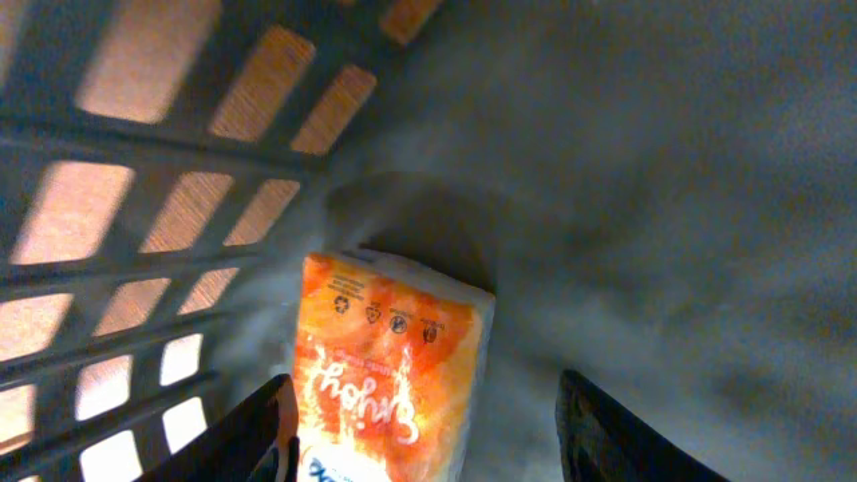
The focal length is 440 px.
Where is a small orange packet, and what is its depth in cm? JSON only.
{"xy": [394, 322], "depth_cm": 11.1}
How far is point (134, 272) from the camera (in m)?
0.10
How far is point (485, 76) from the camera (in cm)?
10.6
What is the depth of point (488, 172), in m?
0.11
